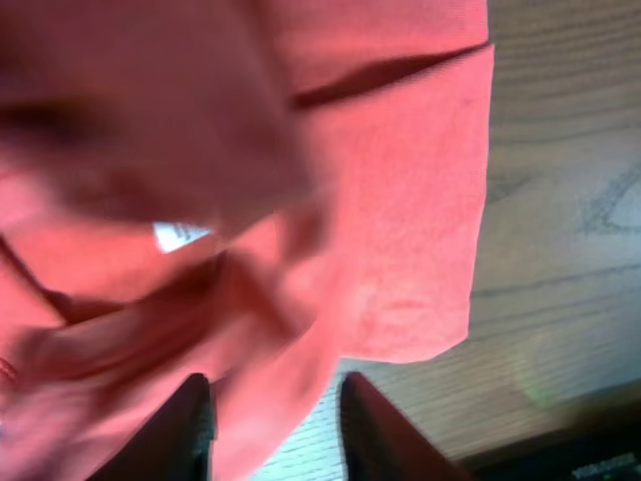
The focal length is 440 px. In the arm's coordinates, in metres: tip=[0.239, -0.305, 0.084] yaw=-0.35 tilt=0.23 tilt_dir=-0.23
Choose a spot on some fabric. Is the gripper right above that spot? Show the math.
Fabric: at (287, 135)
Where the gripper would land: (236, 274)
Error right in the image ≈ 0.018 m
Error up in the image ≈ 0.045 m
Image right, in the arm's axes = (cos(yaw), sin(yaw)) = (cos(-0.35), sin(-0.35)) = (0.939, -0.343)
Image up, in the arm's axes = (-sin(yaw), cos(yaw)) = (0.343, 0.939)
Move = error right × image right + error up × image up = 0.018 × (0.939, -0.343) + 0.045 × (0.343, 0.939) = (0.032, 0.036) m
Goal = tip + move = (0.239, -0.305) + (0.032, 0.036) = (0.271, -0.269) m
Length of the move = √(0.032² + 0.036²) = 0.048 m
Lined up (within 0.02 m)? 0.048 ≥ 0.02, so no
